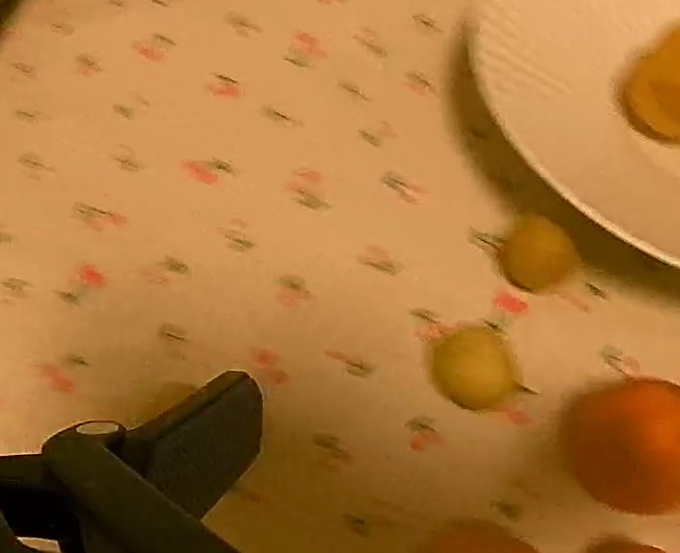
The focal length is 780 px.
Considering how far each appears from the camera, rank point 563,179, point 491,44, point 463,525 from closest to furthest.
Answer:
1. point 463,525
2. point 563,179
3. point 491,44

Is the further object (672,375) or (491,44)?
(491,44)

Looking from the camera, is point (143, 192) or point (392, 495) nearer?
point (392, 495)

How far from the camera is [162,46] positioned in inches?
13.39

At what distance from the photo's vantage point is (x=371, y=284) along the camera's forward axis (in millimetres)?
277

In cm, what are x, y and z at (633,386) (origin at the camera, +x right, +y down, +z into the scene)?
(8.7, 3.4, 22.1)

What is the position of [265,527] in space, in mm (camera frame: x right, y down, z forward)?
(-25, 76, 229)

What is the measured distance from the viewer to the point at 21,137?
0.31m

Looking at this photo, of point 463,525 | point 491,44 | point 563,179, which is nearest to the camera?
point 463,525

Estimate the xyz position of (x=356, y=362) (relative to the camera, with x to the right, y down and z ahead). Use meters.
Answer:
(0.005, 0.029, 0.260)

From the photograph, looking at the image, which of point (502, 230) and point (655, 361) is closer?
point (655, 361)

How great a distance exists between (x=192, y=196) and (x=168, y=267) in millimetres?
33

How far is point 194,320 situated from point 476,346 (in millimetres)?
98

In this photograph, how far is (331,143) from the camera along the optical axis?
0.31 m

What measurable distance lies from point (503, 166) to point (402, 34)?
0.09 m

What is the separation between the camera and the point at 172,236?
287 mm

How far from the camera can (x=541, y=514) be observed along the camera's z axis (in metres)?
0.23

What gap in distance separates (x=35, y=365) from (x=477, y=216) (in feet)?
0.57

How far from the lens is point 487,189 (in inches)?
11.78

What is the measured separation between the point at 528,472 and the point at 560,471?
0.035 feet

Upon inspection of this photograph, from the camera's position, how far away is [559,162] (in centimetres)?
26.0

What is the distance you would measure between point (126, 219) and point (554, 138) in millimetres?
164

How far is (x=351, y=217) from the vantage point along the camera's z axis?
292 mm
